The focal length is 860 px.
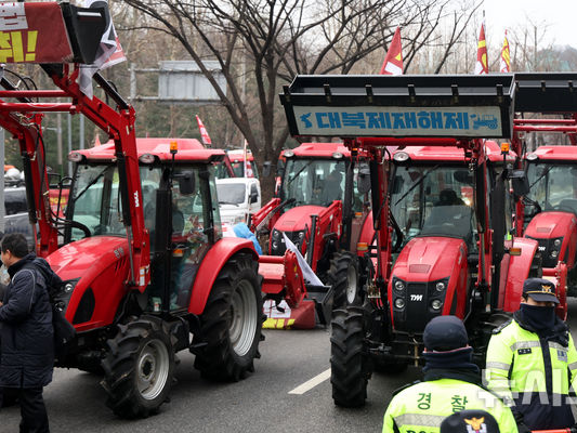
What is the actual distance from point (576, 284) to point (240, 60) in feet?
77.9

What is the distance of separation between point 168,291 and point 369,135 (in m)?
2.56

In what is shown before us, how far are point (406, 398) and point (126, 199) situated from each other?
4794mm

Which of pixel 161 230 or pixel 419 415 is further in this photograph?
pixel 161 230

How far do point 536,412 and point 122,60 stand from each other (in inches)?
184

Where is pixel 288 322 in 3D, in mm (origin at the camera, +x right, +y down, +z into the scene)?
(0, 1539, 12501)

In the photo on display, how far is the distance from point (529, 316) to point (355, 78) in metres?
3.09

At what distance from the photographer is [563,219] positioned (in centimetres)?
1405

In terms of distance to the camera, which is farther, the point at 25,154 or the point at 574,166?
the point at 574,166

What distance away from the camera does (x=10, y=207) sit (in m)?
19.2

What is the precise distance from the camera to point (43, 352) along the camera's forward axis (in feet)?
22.0

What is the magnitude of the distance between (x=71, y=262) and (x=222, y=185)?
14622 millimetres

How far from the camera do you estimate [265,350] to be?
11.2 m

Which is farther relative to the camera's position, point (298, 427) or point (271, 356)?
point (271, 356)

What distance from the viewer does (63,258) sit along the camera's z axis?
798cm

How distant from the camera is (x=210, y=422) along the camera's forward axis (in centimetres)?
793

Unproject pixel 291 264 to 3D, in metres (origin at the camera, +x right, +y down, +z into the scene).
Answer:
(0.04, 0.61, 10.95)

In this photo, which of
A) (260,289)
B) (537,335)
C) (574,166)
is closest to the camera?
(537,335)

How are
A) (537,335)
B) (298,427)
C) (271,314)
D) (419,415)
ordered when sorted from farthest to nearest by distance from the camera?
(271,314)
(298,427)
(537,335)
(419,415)

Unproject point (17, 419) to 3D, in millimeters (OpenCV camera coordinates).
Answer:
(-2500, 1875, 7889)

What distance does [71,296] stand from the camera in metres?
7.60

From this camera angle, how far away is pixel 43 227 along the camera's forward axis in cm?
866

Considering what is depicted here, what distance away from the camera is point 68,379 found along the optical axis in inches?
374
